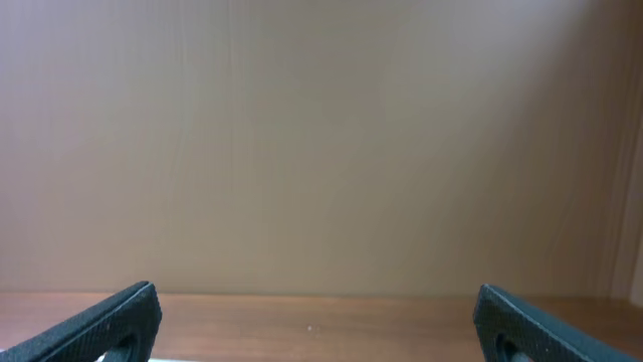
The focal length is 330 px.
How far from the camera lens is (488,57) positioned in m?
0.573

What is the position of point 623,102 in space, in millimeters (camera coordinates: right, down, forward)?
(544, -139, 577)

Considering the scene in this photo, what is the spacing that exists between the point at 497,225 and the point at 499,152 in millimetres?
143

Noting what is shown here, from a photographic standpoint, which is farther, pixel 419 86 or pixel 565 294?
pixel 565 294

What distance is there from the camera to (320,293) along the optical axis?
2.224 feet

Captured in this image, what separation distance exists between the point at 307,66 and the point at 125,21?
1.148 ft

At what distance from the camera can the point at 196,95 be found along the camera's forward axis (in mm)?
618

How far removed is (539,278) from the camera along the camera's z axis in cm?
64.3

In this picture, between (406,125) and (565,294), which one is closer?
(406,125)

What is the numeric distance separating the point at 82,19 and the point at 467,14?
699 millimetres

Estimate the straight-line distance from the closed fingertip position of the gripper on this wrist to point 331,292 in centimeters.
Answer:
61.5

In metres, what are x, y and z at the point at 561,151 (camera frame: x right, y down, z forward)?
(0.451, -0.053, 0.600)

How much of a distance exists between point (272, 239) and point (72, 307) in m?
0.428

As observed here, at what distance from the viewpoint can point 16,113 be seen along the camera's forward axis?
65.0 cm

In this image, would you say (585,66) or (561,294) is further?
(561,294)

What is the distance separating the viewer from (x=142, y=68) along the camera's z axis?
615mm

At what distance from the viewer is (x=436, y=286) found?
659mm

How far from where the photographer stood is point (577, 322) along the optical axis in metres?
0.563

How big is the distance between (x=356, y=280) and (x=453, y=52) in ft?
1.539

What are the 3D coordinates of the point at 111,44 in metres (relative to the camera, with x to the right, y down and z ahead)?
(-0.391, -0.254, 0.609)

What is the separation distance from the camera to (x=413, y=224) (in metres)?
0.641

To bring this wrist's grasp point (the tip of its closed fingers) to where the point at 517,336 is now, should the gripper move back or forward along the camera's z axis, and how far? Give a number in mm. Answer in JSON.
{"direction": "back", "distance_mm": 19}

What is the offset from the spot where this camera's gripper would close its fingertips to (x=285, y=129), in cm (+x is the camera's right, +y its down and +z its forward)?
(-6.2, -13.1, 52.5)

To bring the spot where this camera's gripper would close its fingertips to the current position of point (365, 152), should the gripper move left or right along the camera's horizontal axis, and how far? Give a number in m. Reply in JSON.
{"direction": "right", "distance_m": 0.089}

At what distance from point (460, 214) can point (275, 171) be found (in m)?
0.369
